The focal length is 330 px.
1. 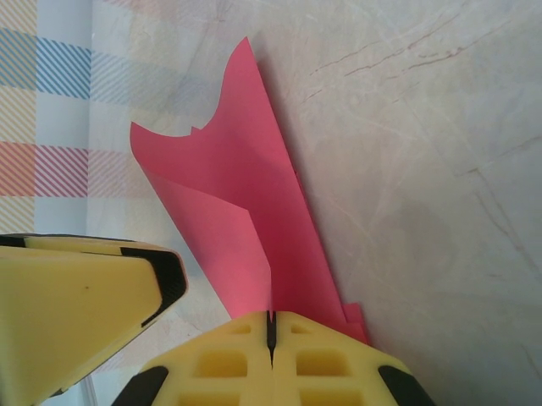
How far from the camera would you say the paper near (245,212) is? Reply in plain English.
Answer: The camera depth at the paper near (245,212) is 106 mm.
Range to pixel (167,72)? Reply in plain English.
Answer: From the viewpoint of this photo, pixel (167,72) is 212 mm away.
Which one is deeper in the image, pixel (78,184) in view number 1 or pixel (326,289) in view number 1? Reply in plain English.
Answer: Looking at pixel (326,289) in view number 1 and pixel (78,184) in view number 1, the one further back is pixel (78,184) in view number 1.
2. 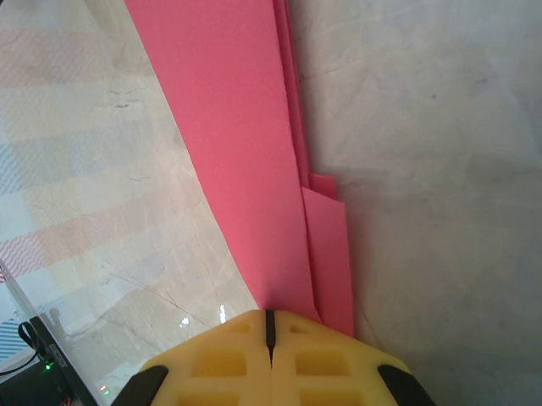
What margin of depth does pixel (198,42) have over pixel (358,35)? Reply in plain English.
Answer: The front-to-back separation from pixel (358,35) back to pixel (198,42) is 21 mm.
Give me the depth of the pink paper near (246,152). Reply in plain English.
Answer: From the viewpoint of this photo, the pink paper near (246,152) is 78 mm away.
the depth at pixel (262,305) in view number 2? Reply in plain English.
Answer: The camera depth at pixel (262,305) in view number 2 is 93 mm.
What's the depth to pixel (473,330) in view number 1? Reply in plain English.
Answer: Looking through the camera, pixel (473,330) in view number 1 is about 62 mm away.
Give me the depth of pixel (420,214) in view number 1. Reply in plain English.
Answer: The distance between the lens and pixel (420,214) in view number 1 is 71 mm.
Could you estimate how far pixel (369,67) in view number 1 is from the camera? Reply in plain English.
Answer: Pixel (369,67) in view number 1 has a depth from the camera of 82 mm.
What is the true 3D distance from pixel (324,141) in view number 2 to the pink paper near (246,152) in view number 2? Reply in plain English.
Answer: Straight-line distance, pixel (324,141) in view number 2 to the pink paper near (246,152) in view number 2: 20 mm.
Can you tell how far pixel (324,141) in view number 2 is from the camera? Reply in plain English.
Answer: Pixel (324,141) in view number 2 has a depth from the camera of 66 mm.
